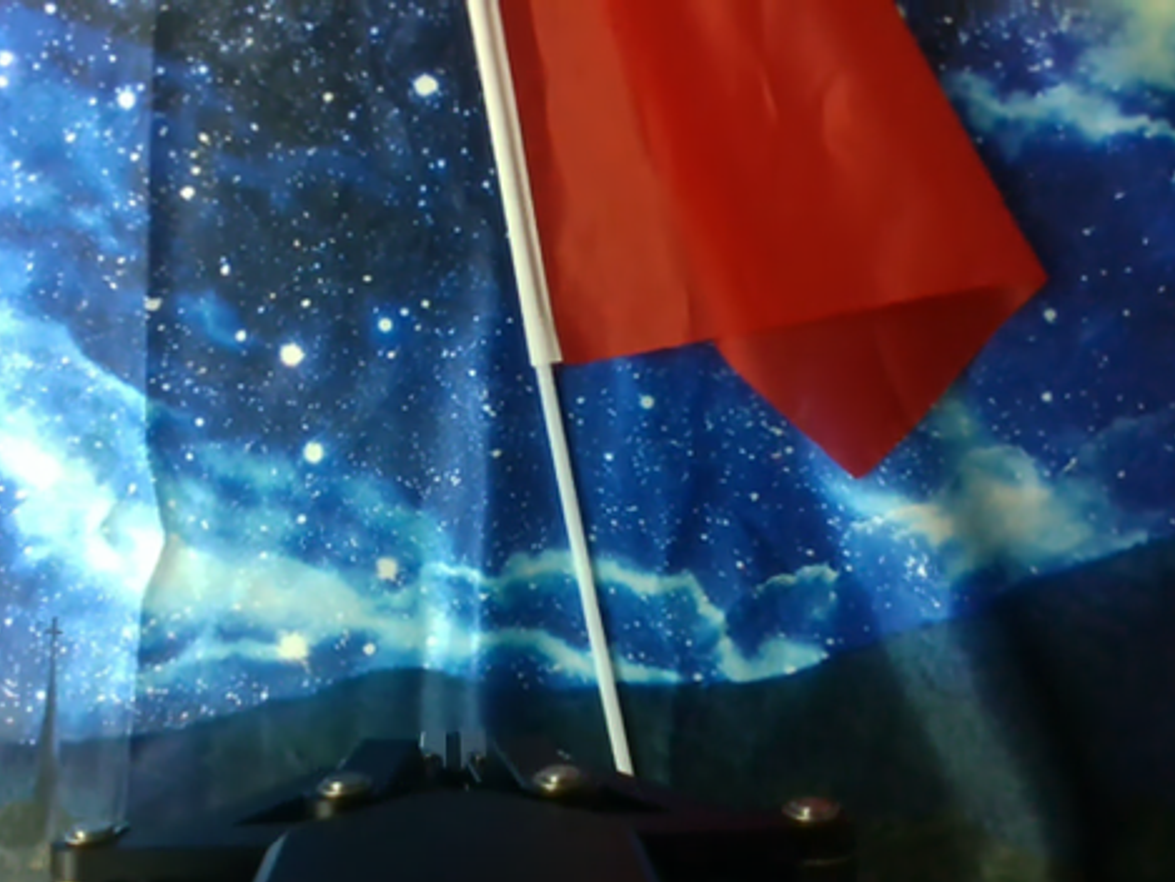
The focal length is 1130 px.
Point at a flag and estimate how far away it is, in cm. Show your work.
Location: (775, 221)
Edges: (537, 238), (1023, 238)
Apparent span = 1023 - 537 = 486 px
True span ≈ 16.9 cm
Depth = focal length * true span / apparent span = 1130 * 16.9 / 486 = 39.3 cm
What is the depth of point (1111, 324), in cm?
39.9
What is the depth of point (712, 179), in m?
0.404
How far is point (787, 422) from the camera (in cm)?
41.1
